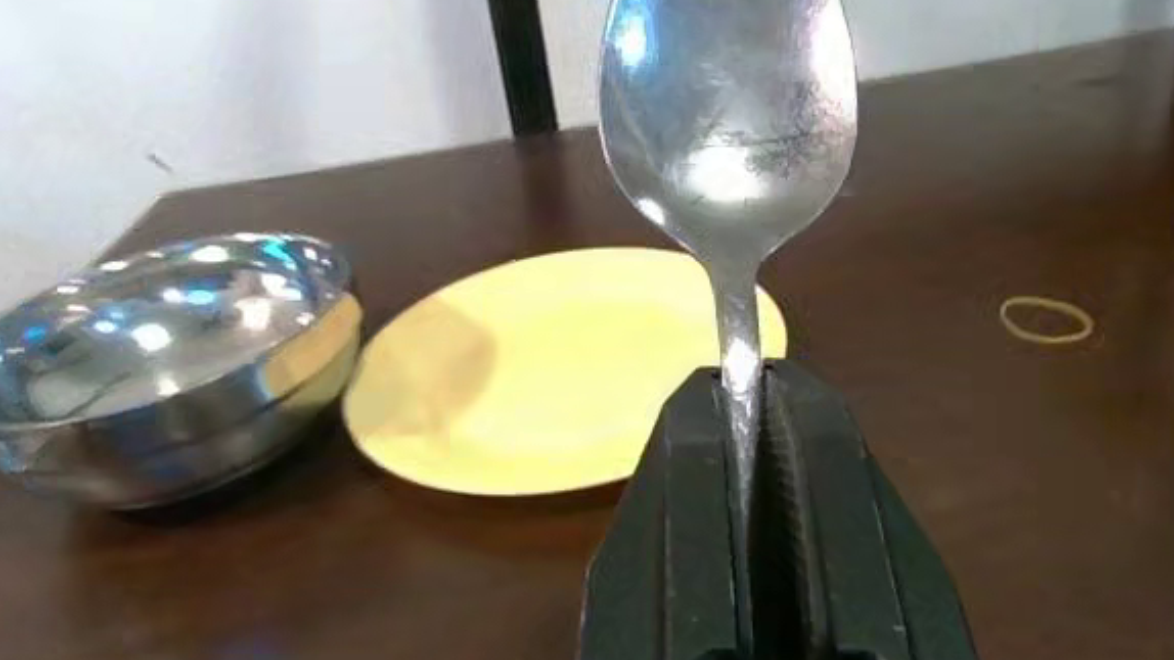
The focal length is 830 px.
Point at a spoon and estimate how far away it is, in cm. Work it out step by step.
Position in the image: (727, 90)
Edge pixels: (622, 192), (837, 192)
Size in pixels = 837 - 622 = 215 px
True size ≈ 3.3 cm
Depth = focal length * true size / size in pixels = 830 * 3.3 / 215 = 12.7 cm
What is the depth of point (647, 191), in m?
0.129
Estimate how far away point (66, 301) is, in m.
0.375
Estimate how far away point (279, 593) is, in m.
0.293
